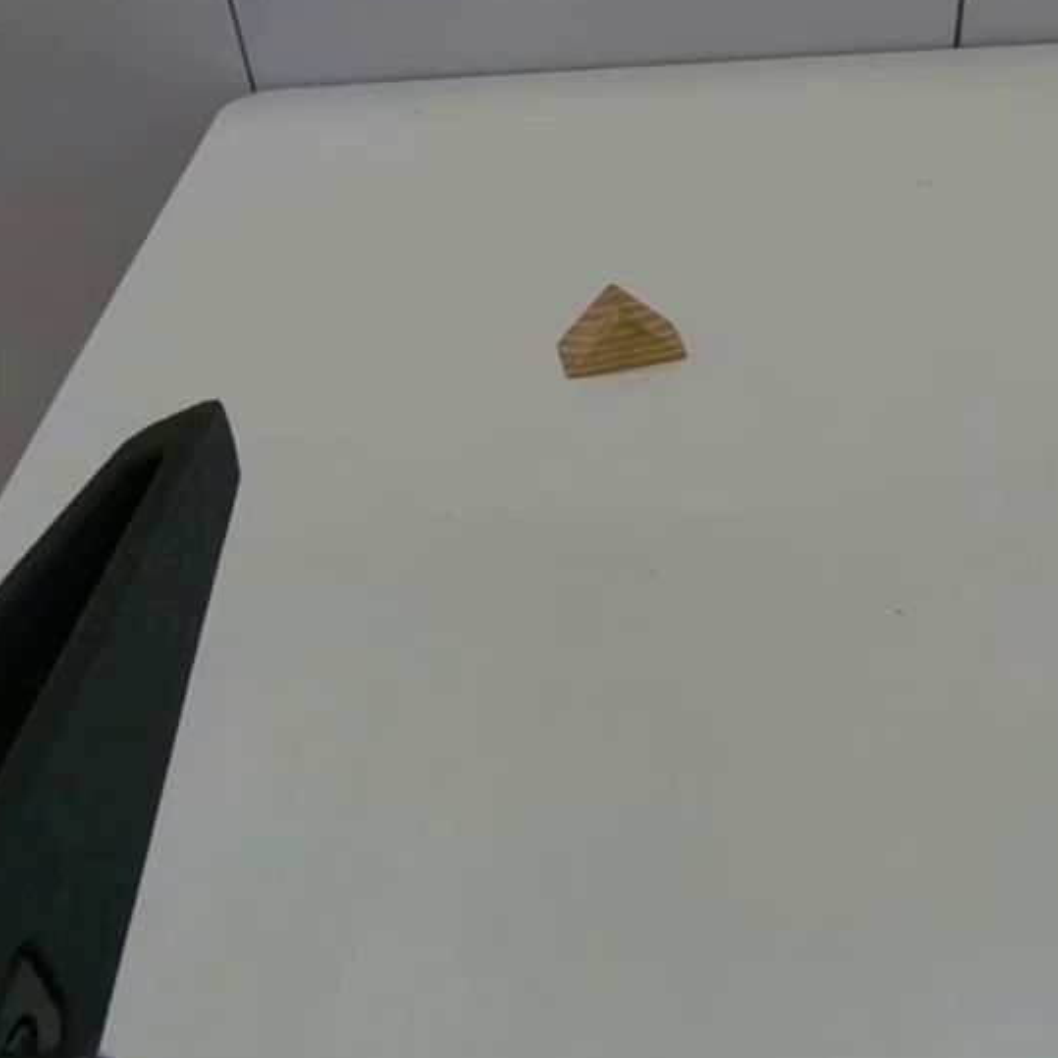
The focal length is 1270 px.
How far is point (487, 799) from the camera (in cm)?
35.1
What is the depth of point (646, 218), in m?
0.58
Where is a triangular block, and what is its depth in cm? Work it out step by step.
Pixel: (623, 334)
Edges: (564, 336), (667, 319)
Size in pixels = √((667 - 564)² + (336 - 319)²) = 104 px
Actual size ≈ 4.1 cm
Depth = focal length · actual size / size in pixels = 1270 · 4.1 / 104 = 50.1 cm
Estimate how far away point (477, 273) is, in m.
0.56
